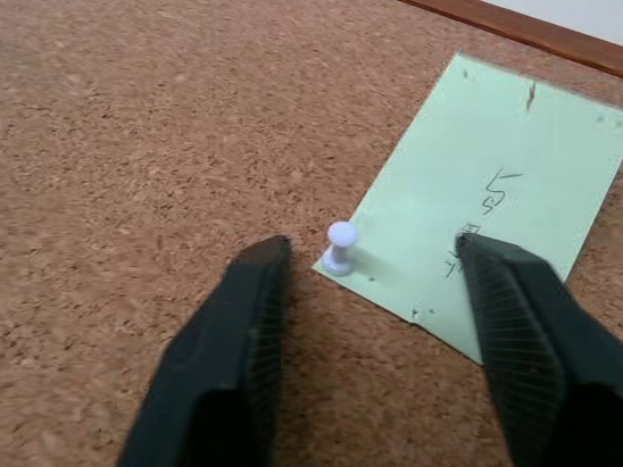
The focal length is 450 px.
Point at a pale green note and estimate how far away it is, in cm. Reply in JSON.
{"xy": [506, 157], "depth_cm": 11.4}
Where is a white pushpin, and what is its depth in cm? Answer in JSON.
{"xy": [339, 265], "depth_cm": 10.4}
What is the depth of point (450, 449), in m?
0.082
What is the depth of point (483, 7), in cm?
18.8
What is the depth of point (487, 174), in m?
0.115
